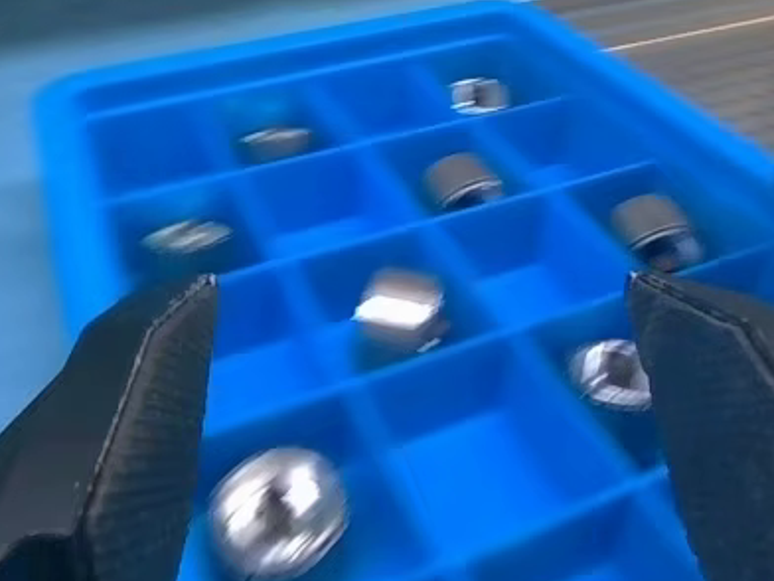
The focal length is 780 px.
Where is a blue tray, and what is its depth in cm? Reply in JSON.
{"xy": [504, 498], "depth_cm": 21.1}
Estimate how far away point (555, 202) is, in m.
0.281
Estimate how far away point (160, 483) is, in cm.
7.6
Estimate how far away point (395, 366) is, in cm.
21.9
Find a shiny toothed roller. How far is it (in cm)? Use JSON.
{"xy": [281, 508], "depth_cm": 19.1}
